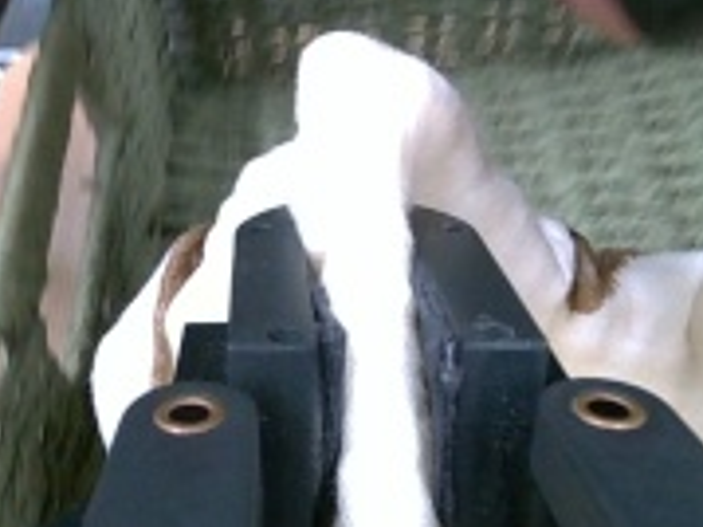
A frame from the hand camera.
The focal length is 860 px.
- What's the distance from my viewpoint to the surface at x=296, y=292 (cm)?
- ~8.7 cm
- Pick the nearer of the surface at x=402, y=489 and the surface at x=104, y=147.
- The surface at x=402, y=489
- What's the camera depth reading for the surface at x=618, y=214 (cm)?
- ~30.4 cm
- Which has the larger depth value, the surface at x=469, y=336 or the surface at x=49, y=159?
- The surface at x=49, y=159
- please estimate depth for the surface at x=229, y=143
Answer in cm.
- ~32.9 cm
